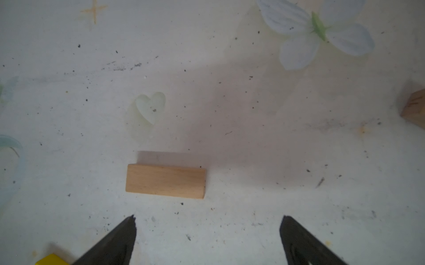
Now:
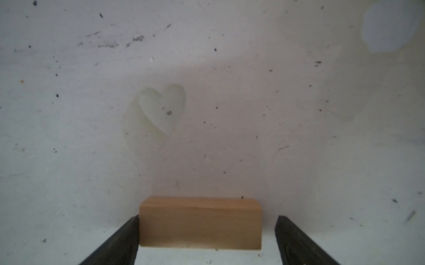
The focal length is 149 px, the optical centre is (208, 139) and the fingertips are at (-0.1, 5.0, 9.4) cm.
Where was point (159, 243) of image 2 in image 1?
[138, 190]
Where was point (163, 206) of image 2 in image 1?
[144, 166]
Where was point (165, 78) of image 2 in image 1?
[153, 88]
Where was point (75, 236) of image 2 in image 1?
[89, 192]
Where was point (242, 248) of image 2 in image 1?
[191, 197]
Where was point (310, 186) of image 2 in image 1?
[247, 159]
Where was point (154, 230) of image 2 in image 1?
[135, 181]
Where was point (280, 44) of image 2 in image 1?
[226, 66]
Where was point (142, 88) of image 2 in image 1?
[138, 94]
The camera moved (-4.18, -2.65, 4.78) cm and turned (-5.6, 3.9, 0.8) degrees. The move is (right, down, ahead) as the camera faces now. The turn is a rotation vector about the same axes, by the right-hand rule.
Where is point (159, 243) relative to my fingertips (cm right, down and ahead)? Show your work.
Match in image 1: (138, 190)
Lens distortion: small
With the camera's turn undone = (138, 190) rotated by (5.6, -3.9, -0.8) degrees = (128, 177)
Parallax in y = 177 - 243 = -66 px
Pixels from centre = 177 - 139 = 38 px
Depth = (focal length × move down - pixels from centre × move ahead) / parallax = (149 × (-2.65) - 38 × 4.78) / (-66) = (-394.85 - 181.64) / (-66) = -576.49 / (-66) = 8.7 cm
Right of the camera ≈ -2.9 cm
Down from the camera ≈ 5.7 cm
From the fingertips = (right, down, depth) - fingertips = (-2.9, 5.7, 8.7) - (-0.1, 5.0, 9.4) = (-2.8, 0.7, -0.7) cm
Between the fingers? maybe
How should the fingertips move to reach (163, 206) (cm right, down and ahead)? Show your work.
Match in image 1: (144, 166)
Lens distortion: small
With the camera's turn undone = (144, 166) rotated by (5.6, -3.9, -0.8) degrees = (133, 153)
Parallax in y = 153 - 206 = -53 px
Pixels from centre = 153 - 139 = 14 px
Depth = (focal length × move down - pixels from centre × move ahead) / parallax = (149 × (-2.65) - 14 × 4.78) / (-53) = (-394.85 - 66.92) / (-53) = -461.77 / (-53) = 8.7 cm
Right of the camera ≈ -2.6 cm
Down from the camera ≈ 3.6 cm
From the fingertips = (right, down, depth) - fingertips = (-2.6, 3.6, 8.7) - (-0.1, 5.0, 9.4) = (-2.5, -1.4, -0.7) cm
Between the fingers? maybe
